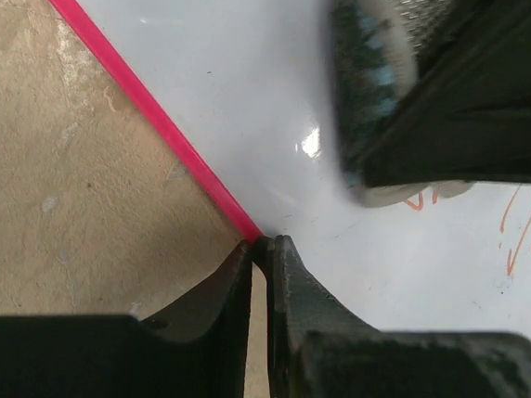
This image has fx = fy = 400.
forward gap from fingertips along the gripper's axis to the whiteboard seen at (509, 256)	19 mm
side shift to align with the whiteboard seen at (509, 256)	right by 116 mm
